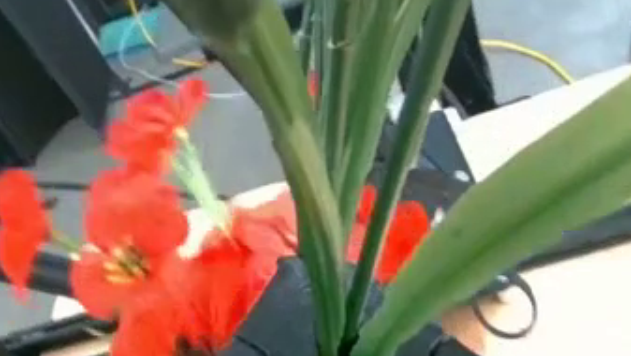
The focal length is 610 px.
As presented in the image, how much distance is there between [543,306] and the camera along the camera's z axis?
1.380ft

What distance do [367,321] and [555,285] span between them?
38.5 cm

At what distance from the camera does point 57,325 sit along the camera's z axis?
53.9 centimetres

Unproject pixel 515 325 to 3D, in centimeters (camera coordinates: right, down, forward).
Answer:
(13.4, 9.9, 41.7)

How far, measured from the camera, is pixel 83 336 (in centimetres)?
53.0

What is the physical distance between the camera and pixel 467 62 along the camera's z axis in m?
0.873

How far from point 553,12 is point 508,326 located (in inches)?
79.40

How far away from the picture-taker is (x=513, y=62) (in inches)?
81.00

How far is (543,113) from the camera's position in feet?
1.809

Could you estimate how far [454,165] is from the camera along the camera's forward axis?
0.504 m

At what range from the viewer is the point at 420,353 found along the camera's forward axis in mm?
71

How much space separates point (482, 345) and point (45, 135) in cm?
272.7

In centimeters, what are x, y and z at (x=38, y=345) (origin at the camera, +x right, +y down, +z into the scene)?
(-24.9, 15.1, 52.6)

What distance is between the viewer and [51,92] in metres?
2.763

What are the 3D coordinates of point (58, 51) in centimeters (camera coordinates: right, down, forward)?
(-112.5, -55.4, 257.6)

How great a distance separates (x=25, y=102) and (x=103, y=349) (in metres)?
2.465
